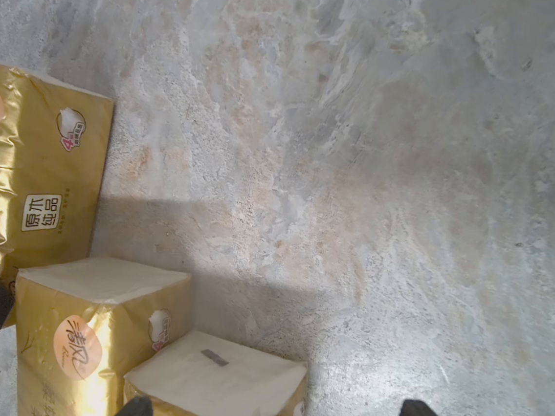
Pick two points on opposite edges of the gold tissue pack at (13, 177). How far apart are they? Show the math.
Actual size ≈ 12.4 cm
Edges: (1, 282), (26, 70)
Size in pixels = √((26 - 1)² + (282 - 70)²) = 213 px
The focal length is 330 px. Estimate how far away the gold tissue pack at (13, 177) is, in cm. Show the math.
Depth = focal length × actual size / size in pixels = 330 × 12.4 / 213 = 19.2 cm
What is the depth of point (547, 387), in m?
0.159
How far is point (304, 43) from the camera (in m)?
0.189
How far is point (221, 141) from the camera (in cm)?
21.5
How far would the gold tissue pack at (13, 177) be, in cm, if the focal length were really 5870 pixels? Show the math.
Depth = focal length × actual size / size in pixels = 5870 × 12.4 / 213 = 341.7 cm
